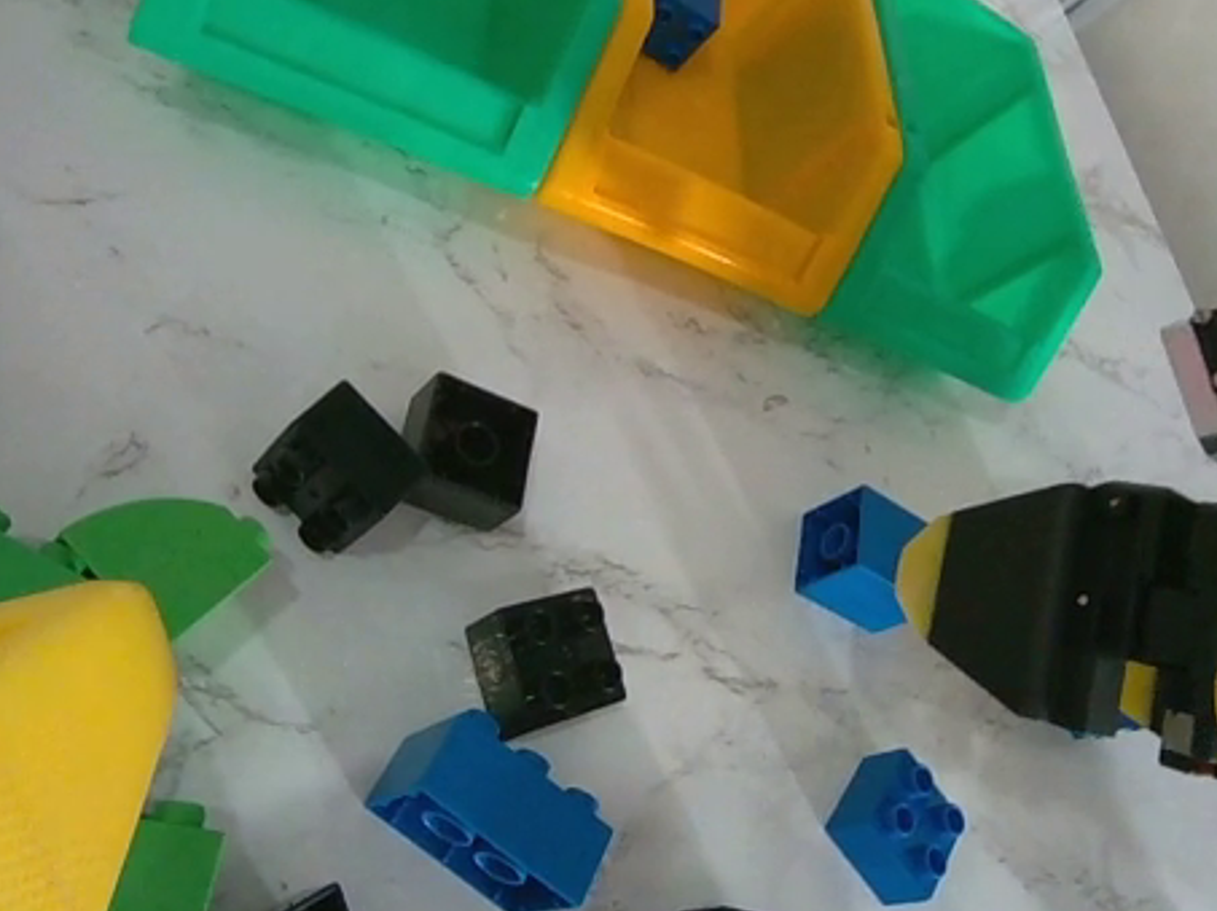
Prompt: For a close-range photo scan at the same distance, which of the blue lego at pixel (476,799) or the yellow bin at pixel (745,162) would take more shots to cover completely?
Response: the yellow bin

Prompt: If a short strip of tape had to go all the way around its width, which is it more likely to reach around, the yellow bin at pixel (745,162) or the blue lego at pixel (476,799)?
Response: the blue lego

